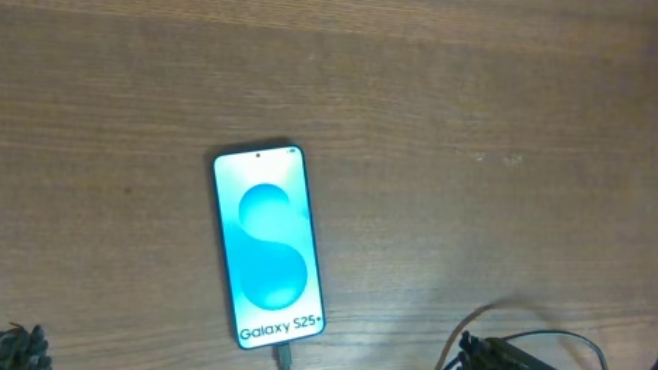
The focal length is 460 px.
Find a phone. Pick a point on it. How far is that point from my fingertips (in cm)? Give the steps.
Where the fingertips would meet: pixel (258, 358), depth ≈ 9.5 cm
Phone: pixel (257, 175), depth ≈ 36.2 cm
Ahead = object depth − fingertip depth = 36.2 − 9.5 = 26.7 cm
Right of the fingertips ≈ -0.3 cm
Down from the fingertips ≈ -5.1 cm
Distance = √(ahead² + right² + down²) = √(26.7² + (-0.3)² + (-5.1)²) = 27.2 cm
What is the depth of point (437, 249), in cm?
41.3
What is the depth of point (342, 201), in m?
0.390
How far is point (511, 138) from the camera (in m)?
0.429
